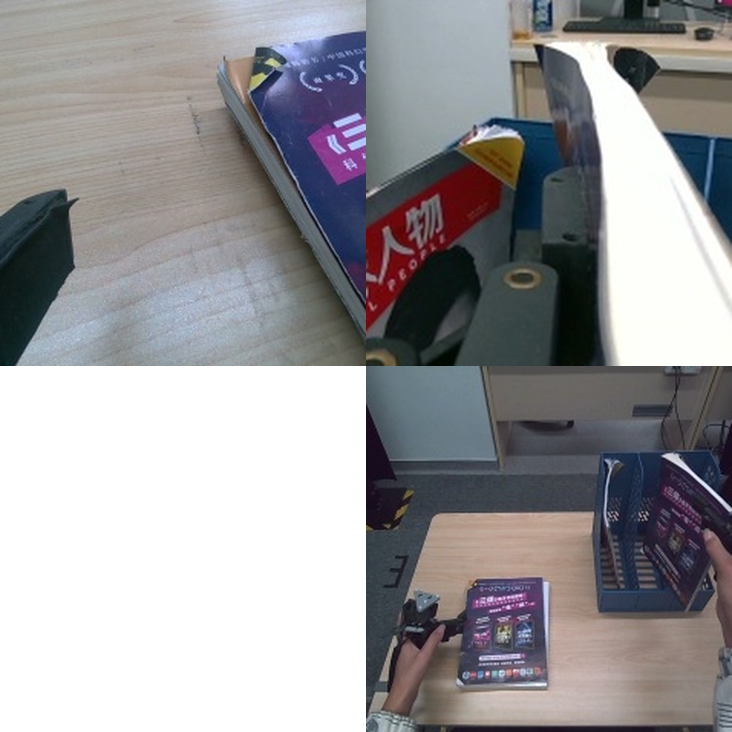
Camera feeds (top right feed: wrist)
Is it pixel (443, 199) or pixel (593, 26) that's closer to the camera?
Pixel (443, 199) is closer to the camera.
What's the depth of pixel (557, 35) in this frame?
Looks like 157cm.
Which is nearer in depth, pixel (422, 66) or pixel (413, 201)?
Pixel (413, 201) sits closer.
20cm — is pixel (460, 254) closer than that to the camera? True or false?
False.
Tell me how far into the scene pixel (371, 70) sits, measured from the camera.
Estimated at 173cm.
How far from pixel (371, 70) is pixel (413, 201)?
approx 163cm
